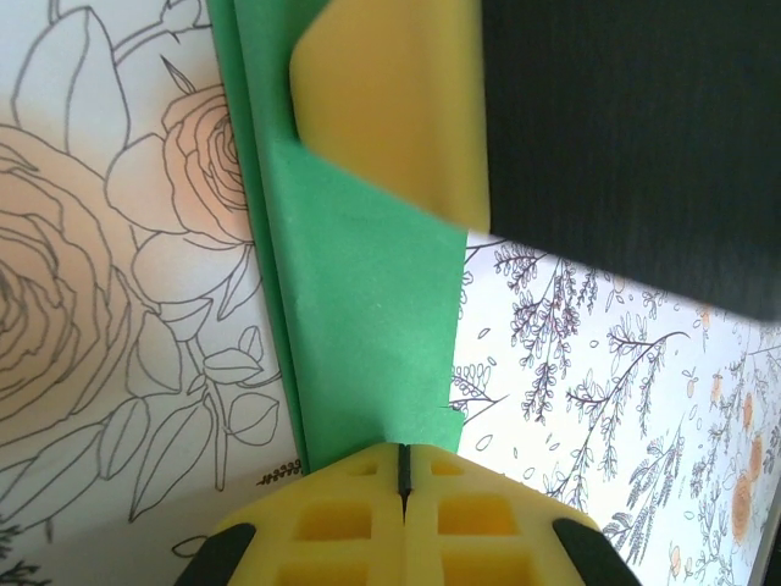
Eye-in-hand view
move to the green paper at (370, 267) in tool frame: 0.7 cm to the left, 3.6 cm up and 1.5 cm forward
